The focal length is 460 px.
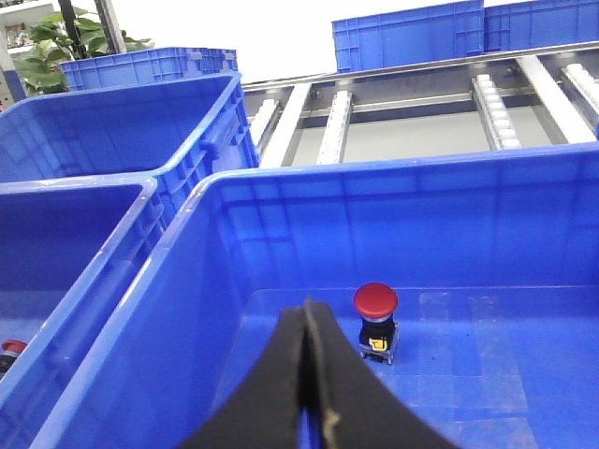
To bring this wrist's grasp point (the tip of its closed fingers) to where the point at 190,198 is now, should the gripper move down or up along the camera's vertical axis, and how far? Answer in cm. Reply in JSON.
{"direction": "up", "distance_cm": 4.7}

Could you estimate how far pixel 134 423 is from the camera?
0.321 metres

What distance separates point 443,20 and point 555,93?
0.644 meters

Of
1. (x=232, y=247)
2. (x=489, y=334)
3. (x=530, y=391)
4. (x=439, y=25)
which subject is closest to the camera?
(x=530, y=391)

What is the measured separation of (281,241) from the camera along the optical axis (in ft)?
1.654

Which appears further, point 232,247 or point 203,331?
point 232,247

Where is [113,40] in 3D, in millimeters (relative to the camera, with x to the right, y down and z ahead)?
(-796, -754, 2024)

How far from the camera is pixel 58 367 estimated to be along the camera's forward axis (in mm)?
330

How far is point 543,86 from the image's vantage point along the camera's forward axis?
863 millimetres

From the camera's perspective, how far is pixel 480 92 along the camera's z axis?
0.976 metres

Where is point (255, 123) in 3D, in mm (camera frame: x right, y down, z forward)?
(-92, -200, 1017)

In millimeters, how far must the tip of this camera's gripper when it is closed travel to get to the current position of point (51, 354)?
281

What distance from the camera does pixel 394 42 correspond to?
4.648 ft

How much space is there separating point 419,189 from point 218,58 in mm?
1611

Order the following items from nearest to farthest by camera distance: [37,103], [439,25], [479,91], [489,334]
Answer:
[489,334], [37,103], [479,91], [439,25]

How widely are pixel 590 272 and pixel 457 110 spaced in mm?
657

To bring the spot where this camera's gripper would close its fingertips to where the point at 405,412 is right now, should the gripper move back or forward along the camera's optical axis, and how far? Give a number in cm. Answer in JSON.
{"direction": "back", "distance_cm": 4.6}

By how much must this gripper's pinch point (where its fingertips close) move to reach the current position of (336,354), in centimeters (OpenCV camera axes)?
(0.5, -0.5, -2.9)

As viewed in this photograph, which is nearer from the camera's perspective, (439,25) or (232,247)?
(232,247)

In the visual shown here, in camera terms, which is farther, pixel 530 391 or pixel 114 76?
pixel 114 76

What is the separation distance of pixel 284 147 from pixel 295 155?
64 millimetres

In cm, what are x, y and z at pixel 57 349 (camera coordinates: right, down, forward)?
(-17.0, 9.7, 33.1)

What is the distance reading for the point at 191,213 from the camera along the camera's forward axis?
0.426 meters

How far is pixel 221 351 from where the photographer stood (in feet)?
1.531

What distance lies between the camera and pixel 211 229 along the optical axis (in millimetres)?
462

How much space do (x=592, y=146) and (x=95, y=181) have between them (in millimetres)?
485

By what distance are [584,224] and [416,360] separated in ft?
0.657
